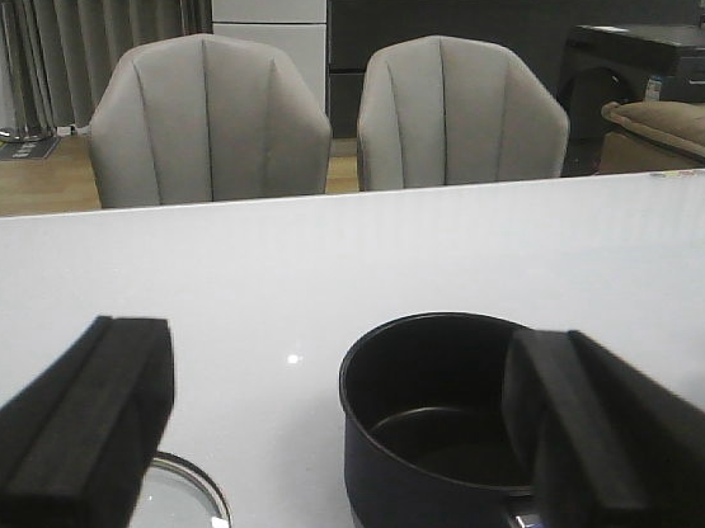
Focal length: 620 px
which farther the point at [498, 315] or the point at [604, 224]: the point at [604, 224]
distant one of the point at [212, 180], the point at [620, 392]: the point at [212, 180]
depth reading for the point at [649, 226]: 85.2 centimeters
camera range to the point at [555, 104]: 133.7 centimeters
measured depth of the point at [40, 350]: 56.7 centimeters
